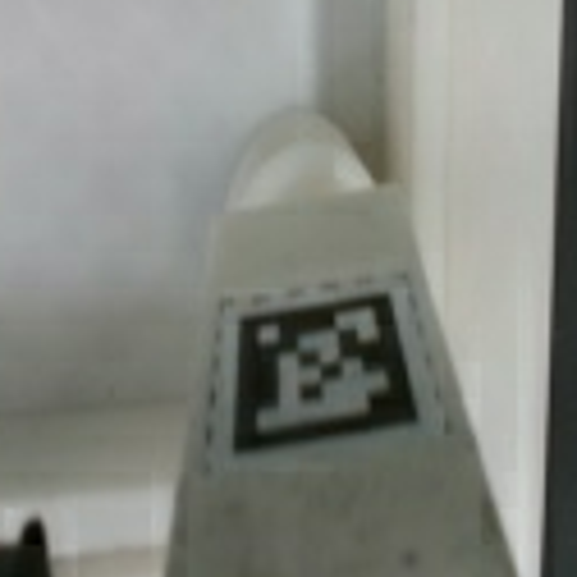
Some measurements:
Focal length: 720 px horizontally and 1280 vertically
Operator: So how far away from us is the spot at <217, 441> in this picture? No need to be exact. Spell it out.
Robot: eight centimetres
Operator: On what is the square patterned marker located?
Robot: The marker is on the flat face of a pale, greyish object.
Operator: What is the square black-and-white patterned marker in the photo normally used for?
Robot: Such a marker is normally used to let a camera identify an object and determine its position and orientation.
Operator: Please compare the spot at <144, 112> and the spot @ <327, 437> and say which is nearer to the camera.
Robot: the spot @ <327, 437>
Operator: Tell me how far into the scene the spot at <20, 116> sits, measured from the camera. No need to be exact. Spell it out.
Robot: fifteen centimetres
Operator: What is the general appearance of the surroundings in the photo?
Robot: Plain, pale indoor surfaces.
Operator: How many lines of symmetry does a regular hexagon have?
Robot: A regular hexagon has six lines of symmetry.
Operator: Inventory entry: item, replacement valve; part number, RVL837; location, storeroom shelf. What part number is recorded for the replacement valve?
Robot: The recorded part number for the replacement valve is RVL837.
Operator: Looking at this photo, what's the depth of the spot at <364, 473>? No need to be exact. Spell it out.
Robot: seven centimetres
